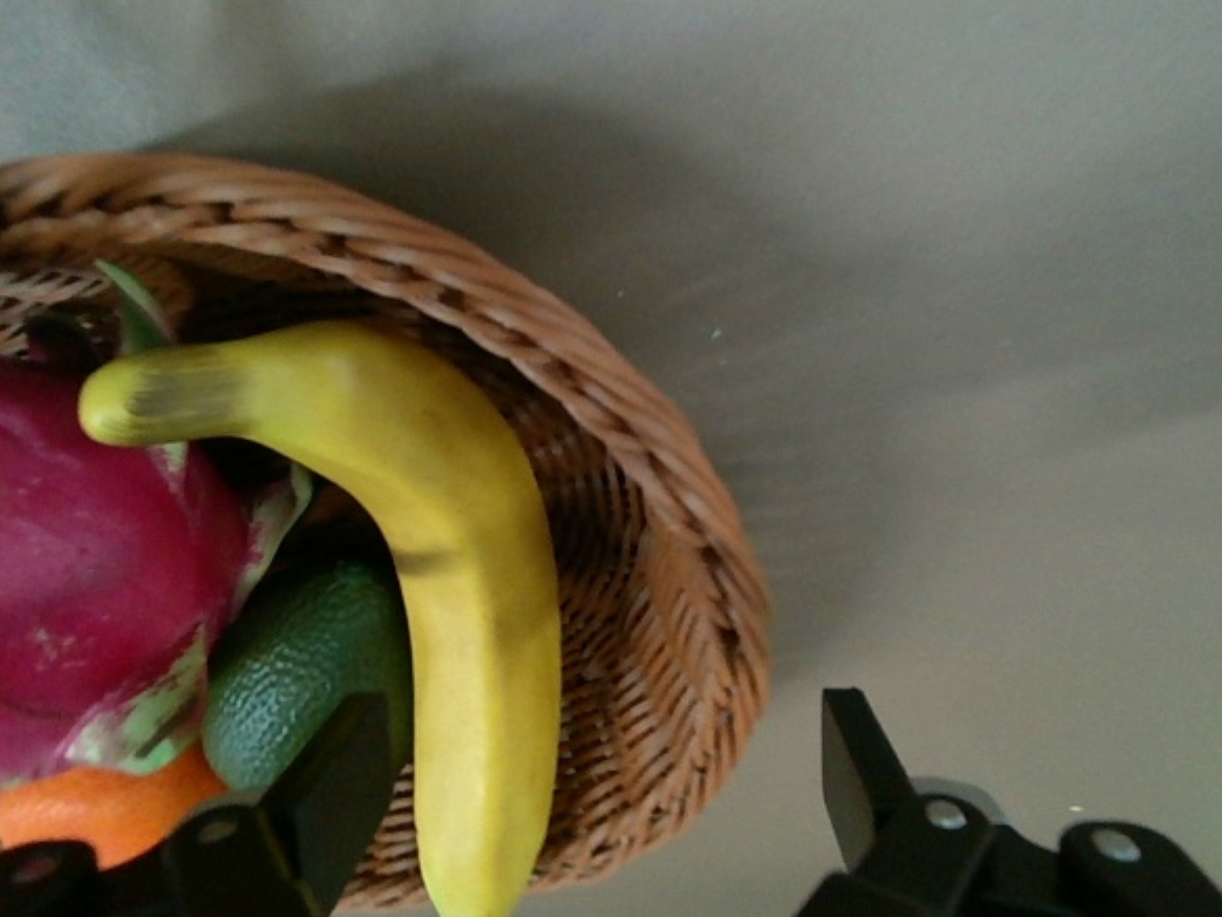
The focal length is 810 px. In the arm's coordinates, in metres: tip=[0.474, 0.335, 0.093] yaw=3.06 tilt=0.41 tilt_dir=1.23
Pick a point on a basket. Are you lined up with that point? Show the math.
Basket: at (655, 520)
Spot straight below the gripper: (655, 456)
Offset right in the image ≈ 0.007 m
Offset up in the image ≈ 0.026 m (measured in the arm's xy plane; from this camera angle, the point appears below the landing spot)
Image right, in the arm's axes = (cos(yaw), sin(yaw)) = (cos(3.06), sin(3.06)) = (-0.997, 0.082)
Image up, in the arm's axes = (-sin(yaw), cos(yaw)) = (-0.082, -0.997)
Move = offset right * image right + offset up * image up = 0.007 * (-0.997, 0.082) + 0.026 * (-0.082, -0.997) = (-0.009, -0.025) m
Goal = tip + move = (0.474, 0.335) + (-0.009, -0.025) = (0.465, 0.310) m
Distance to move = sqrt((-0.009)^2 + (-0.025)^2) = 0.027 m
Lined up (within 0.02 m)? 0.027 >= 0.02, so no
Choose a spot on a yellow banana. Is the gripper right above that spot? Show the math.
Yellow banana: at (457, 583)
Spot straight below the gripper: (655, 456)
Offset right in the image ≈ -0.043 m
Offset up in the image ≈ -0.001 m
Image right, in the arm's axes = (cos(yaw), sin(yaw)) = (cos(3.06), sin(3.06)) = (-0.997, 0.082)
Image up, in the arm's axes = (-sin(yaw), cos(yaw)) = (-0.082, -0.997)
Move = offset right * image right + offset up * image up = -0.043 * (-0.997, 0.082) + (-0.001) * (-0.082, -0.997) = (0.043, -0.003) m
Goal = tip + move = (0.474, 0.335) + (0.043, -0.003) = (0.517, 0.332) m
Distance to move = sqrt(0.043^2 + (-0.003)^2) = 0.043 m
Lined up (within 0.02 m)? 0.043 >= 0.02, so no
